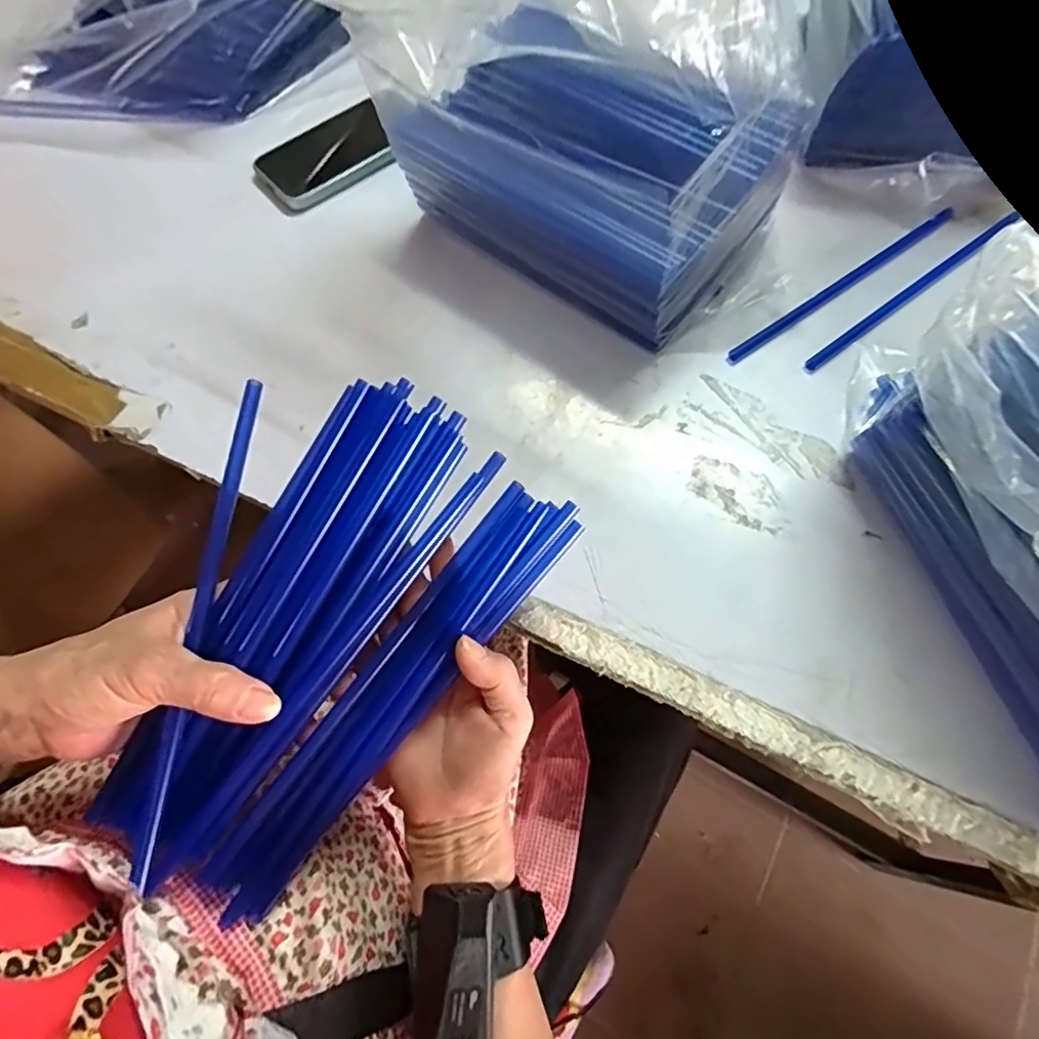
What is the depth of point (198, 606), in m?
0.278
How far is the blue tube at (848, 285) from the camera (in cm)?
45.6
